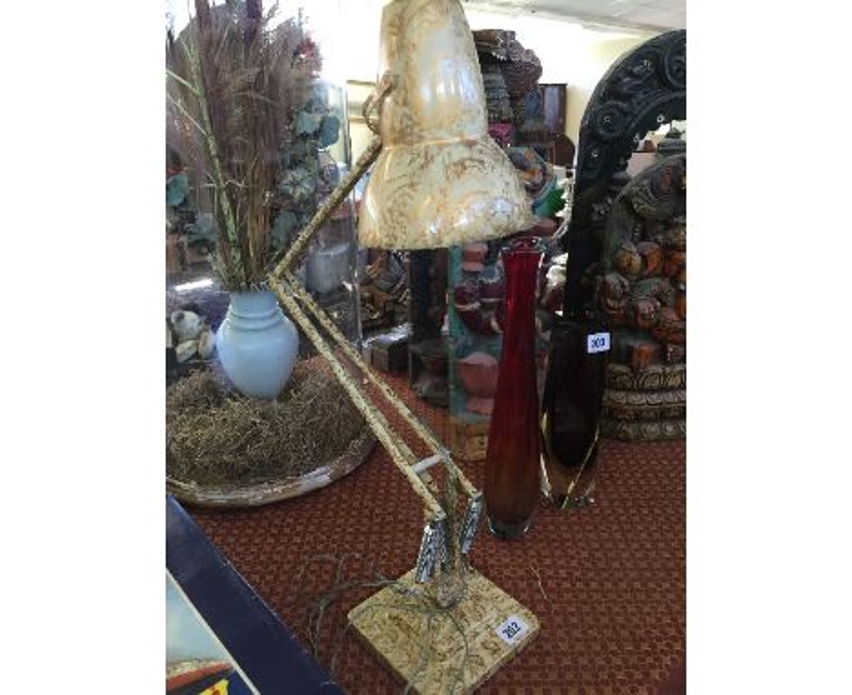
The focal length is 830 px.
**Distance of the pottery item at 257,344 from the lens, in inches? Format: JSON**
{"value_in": 51.6}

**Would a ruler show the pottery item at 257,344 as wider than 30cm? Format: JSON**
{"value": false}

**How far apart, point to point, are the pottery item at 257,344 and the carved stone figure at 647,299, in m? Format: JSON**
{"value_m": 0.621}

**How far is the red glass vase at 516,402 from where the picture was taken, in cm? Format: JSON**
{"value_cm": 104.4}

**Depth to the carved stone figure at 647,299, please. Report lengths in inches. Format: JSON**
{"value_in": 51.8}

